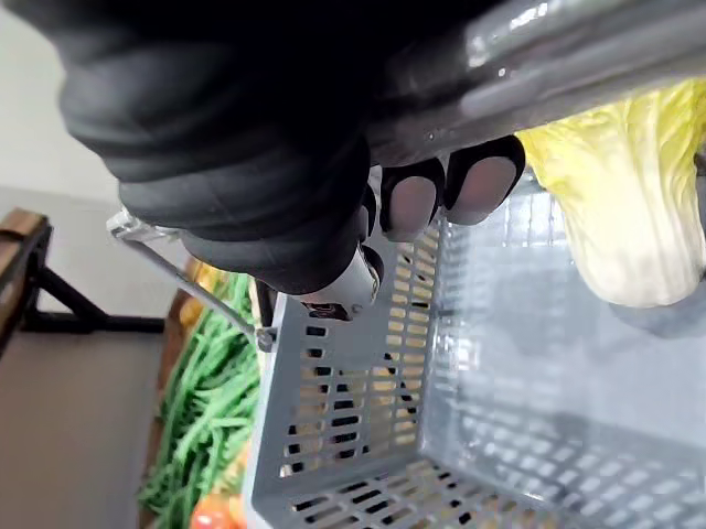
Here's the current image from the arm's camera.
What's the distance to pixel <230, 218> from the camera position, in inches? 2.5
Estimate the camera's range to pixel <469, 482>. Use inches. 10.9
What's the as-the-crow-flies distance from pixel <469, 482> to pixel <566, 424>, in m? 0.091
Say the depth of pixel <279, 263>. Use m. 0.078
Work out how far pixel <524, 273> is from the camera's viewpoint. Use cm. 29.5
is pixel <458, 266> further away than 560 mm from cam Nope.
